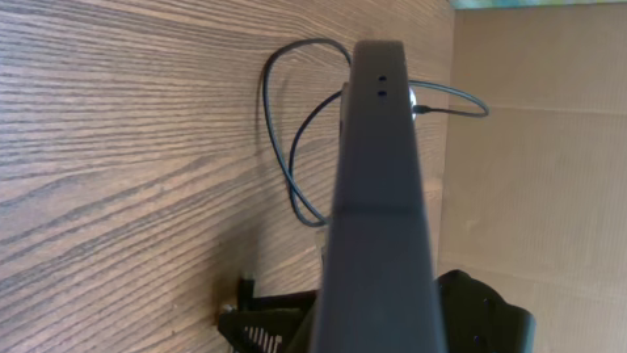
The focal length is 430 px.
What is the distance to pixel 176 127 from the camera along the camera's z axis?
0.302m

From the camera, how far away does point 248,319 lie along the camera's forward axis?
0.342m

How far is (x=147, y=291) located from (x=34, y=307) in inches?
2.79

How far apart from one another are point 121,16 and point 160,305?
0.630 feet

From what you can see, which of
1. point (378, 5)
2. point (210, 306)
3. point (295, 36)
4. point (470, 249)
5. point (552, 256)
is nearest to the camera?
point (210, 306)

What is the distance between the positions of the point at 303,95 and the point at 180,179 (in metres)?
0.173

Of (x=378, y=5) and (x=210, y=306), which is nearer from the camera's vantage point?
(x=210, y=306)

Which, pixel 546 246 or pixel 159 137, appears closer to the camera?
pixel 159 137

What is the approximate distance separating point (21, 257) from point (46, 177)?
0.042 meters

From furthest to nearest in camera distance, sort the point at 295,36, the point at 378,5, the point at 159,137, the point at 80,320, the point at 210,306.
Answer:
the point at 378,5 > the point at 295,36 > the point at 210,306 > the point at 159,137 > the point at 80,320

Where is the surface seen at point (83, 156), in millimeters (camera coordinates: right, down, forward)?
(-129, -11, 249)

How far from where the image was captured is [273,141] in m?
0.391

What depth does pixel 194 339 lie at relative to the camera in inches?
13.50

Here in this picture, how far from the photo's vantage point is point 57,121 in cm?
23.4

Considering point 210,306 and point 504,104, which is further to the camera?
point 504,104

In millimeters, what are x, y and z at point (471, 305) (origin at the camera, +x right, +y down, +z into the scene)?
(97, 79, 256)

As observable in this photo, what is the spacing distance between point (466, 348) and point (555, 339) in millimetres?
896

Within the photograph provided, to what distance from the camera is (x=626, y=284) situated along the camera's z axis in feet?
2.791

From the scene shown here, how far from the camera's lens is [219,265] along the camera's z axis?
1.170 feet

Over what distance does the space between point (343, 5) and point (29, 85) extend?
0.354 metres

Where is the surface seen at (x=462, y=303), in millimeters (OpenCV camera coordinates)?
(92, 78, 257)

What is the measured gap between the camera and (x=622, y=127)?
31.91 inches

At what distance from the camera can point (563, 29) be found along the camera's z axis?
839 mm
